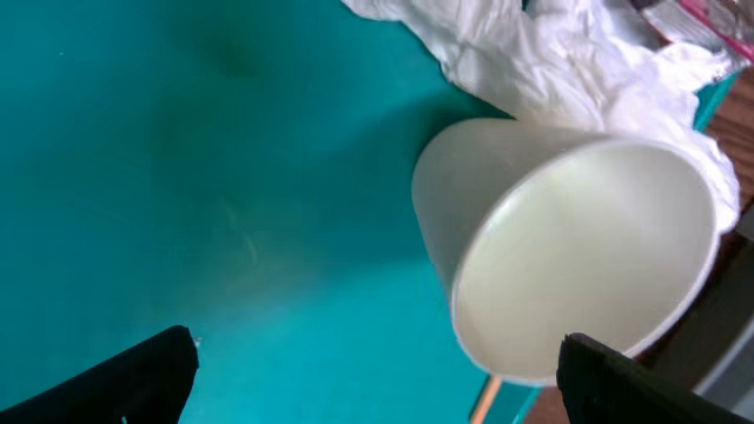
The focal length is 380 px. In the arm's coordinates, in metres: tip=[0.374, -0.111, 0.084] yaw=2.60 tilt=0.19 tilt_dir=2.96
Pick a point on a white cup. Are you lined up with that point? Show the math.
White cup: at (566, 236)
Where the gripper would land: (343, 214)
Error right in the image ≈ 0.080 m
Error up in the image ≈ 0.005 m, ignoring height (the point only appears below the landing spot because of the viewpoint)
Image right, in the arm's axes = (cos(yaw), sin(yaw)) = (cos(2.60), sin(2.60)) = (-0.857, 0.516)
Image up, in the arm's axes = (-sin(yaw), cos(yaw)) = (-0.516, -0.857)
Move = error right × image right + error up × image up = 0.080 × (-0.857, 0.516) + 0.005 × (-0.516, -0.857) = (-0.071, 0.037) m
Goal = tip + move = (0.374, -0.111) + (-0.071, 0.037) = (0.303, -0.074) m
Distance to move = √((-0.071)² + 0.037²) = 0.080 m
Lined up (within 0.02 m)? 0.080 ≥ 0.02, so no
